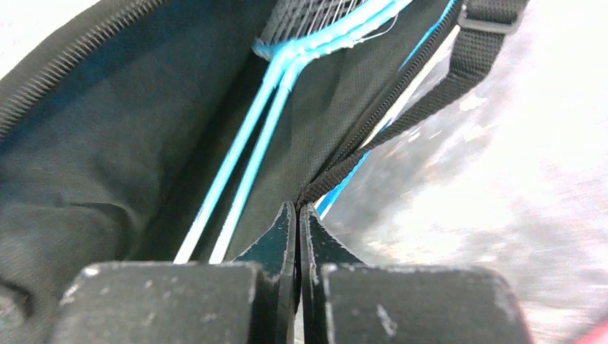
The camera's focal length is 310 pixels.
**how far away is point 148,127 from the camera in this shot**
That's 15.9cm.

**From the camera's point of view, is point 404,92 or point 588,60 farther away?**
Point 588,60 is further.

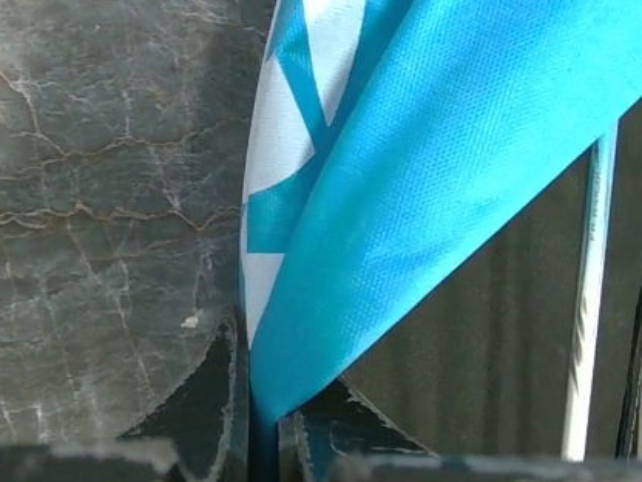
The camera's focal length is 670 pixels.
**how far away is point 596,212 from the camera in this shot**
That's 27.2cm.

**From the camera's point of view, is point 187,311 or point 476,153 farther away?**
Point 187,311 is further.

